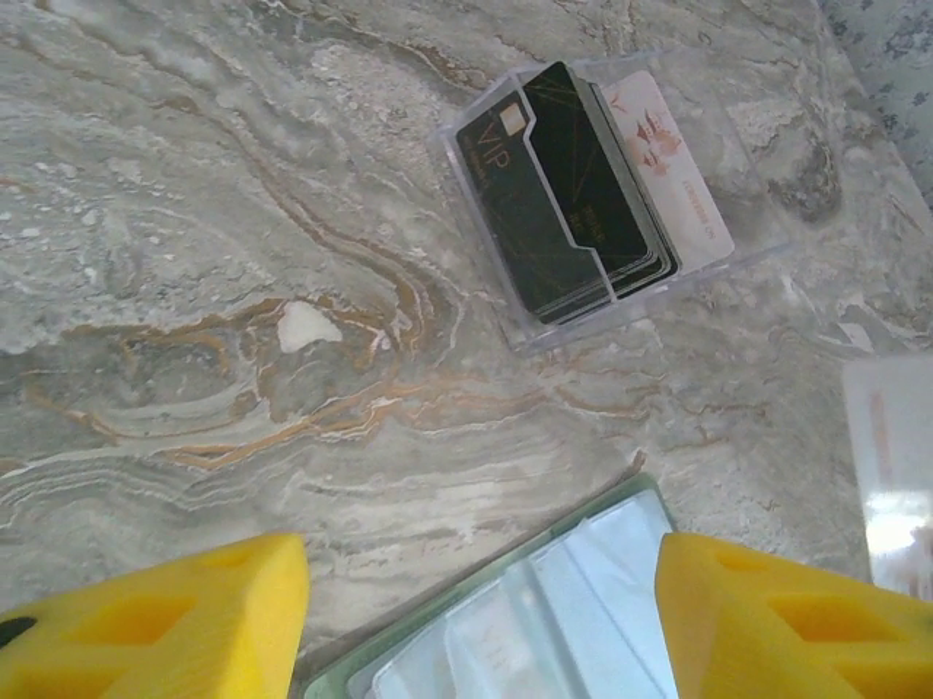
Query: On the horizontal interval spanning the centers of the pale tucked card at [701, 239] and the black VIP card at [559, 277], which end, right or left, is the black VIP card at [559, 277] at?
Result: left
Query: If this photo is mirrored horizontally, which side of the black VIP card at [559, 277] will the pale tucked card at [701, 239] be on, left or right?
Result: left
